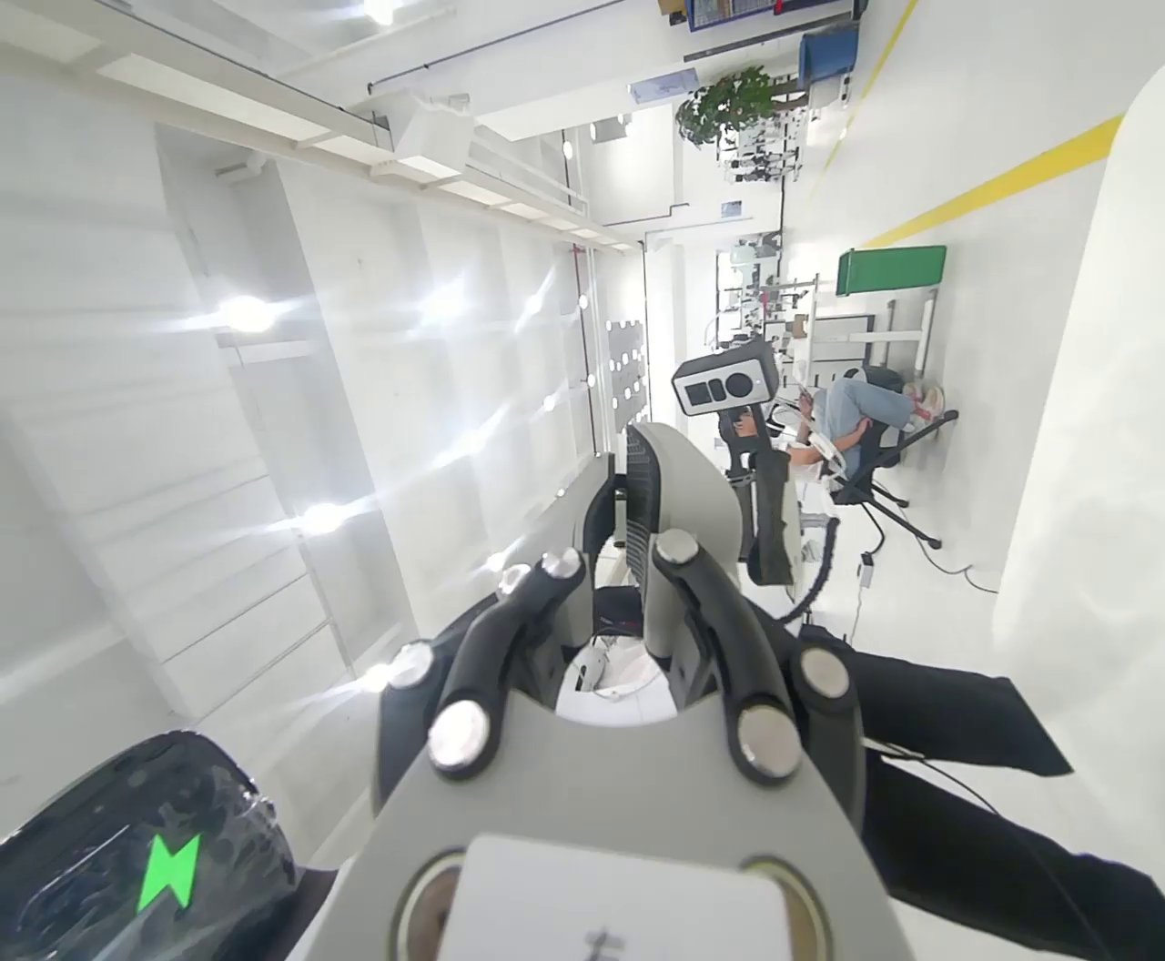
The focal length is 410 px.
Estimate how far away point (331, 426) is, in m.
3.846
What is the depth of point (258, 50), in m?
3.621
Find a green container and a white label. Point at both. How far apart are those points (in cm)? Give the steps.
Green container: pixel (892, 268), depth ~ 221.3 cm
White label: pixel (528, 899), depth ~ 4.5 cm
Difference in the image plane ~ 183.2 cm
Depth difference = 221.3 - 4.5 = 216.8 cm
Distance = sqrt(difference in the image plane**2 + depth difference**2) = sqrt(183.2**2 + 216.8**2) = 283.8 cm
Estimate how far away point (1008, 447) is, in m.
1.573
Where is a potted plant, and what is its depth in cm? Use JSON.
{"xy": [738, 101], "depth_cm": 462.6}
